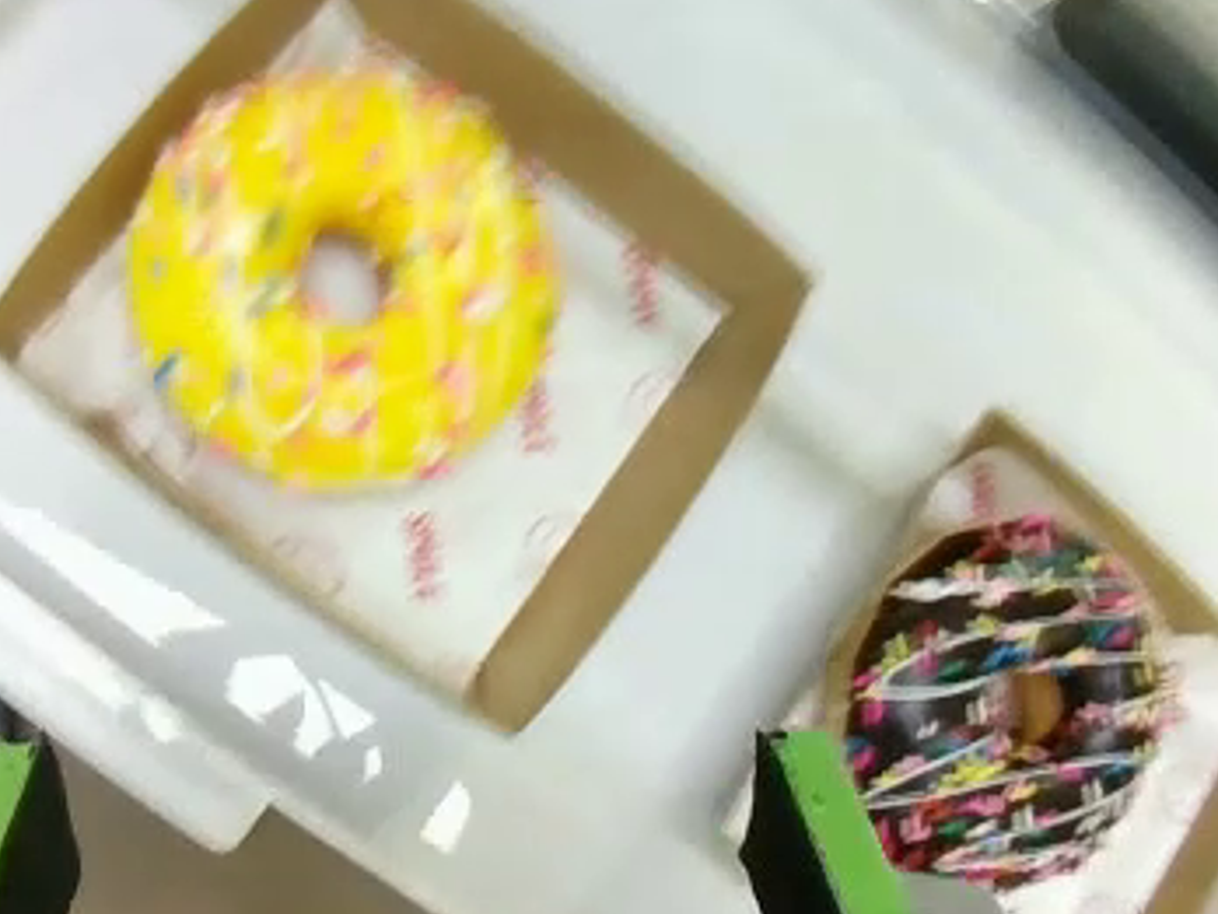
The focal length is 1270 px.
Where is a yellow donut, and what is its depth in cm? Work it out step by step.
Position in the image: (386, 155)
Edge pixels: (290, 74), (392, 481)
Size in pixels = √((392 - 290)² + (481 - 74)²) = 420 px
True size ≈ 8.9 cm
Distance = focal length · true size / size in pixels = 1270 · 8.9 / 420 = 26.9 cm
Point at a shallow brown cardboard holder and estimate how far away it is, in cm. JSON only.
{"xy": [547, 113], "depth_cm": 29.7}
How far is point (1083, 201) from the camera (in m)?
0.354
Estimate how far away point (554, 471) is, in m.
0.297
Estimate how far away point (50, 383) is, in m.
0.264
